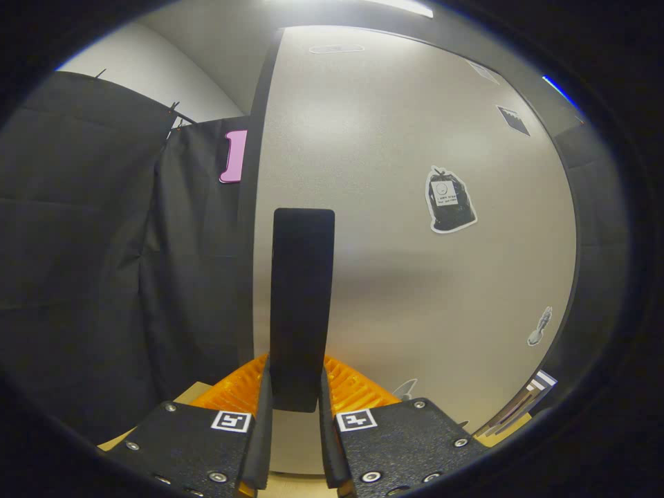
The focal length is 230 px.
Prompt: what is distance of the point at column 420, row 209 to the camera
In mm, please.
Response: 136

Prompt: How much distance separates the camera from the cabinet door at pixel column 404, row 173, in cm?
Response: 13.6

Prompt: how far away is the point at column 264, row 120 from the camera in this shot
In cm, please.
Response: 13.7

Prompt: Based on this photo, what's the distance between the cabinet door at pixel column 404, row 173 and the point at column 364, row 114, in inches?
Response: 2.3

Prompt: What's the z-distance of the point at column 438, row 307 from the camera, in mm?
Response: 137

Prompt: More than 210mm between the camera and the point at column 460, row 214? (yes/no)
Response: no

